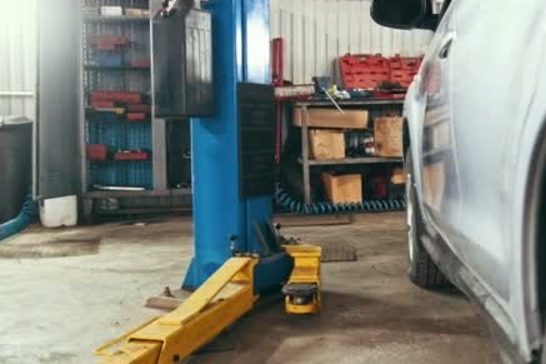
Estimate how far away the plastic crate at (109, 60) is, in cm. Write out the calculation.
Endpoints: (96, 59), (122, 59)
True size ≈ 26.4 cm
Apparent size = 122 − 96 = 26 px
Focal length ≈ 670 px
Distance from the camera = focal length × true size ÷ apparent size = 670 × 26.4 ÷ 26 = 680.3 cm
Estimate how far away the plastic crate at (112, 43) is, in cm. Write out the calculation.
Endpoints: (88, 42), (130, 42)
True size ≈ 41.0 cm
Apparent size = 130 − 88 = 42 px
Distance from the camera = focal length × true size ÷ apparent size = 670 × 41.0 ÷ 42 = 654.0 cm
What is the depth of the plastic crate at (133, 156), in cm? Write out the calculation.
Endpoints: (113, 155), (149, 155)
True size ≈ 35.7 cm
Apparent size = 149 − 113 = 36 px
Distance from the camera = focal length × true size ÷ apparent size = 670 × 35.7 ÷ 36 = 664.4 cm
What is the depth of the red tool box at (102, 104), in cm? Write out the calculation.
Endpoints: (90, 104), (115, 104)
True size ≈ 24.4 cm
Apparent size = 115 − 90 = 25 px
Distance from the camera = focal length × true size ÷ apparent size = 670 × 24.4 ÷ 25 = 653.9 cm
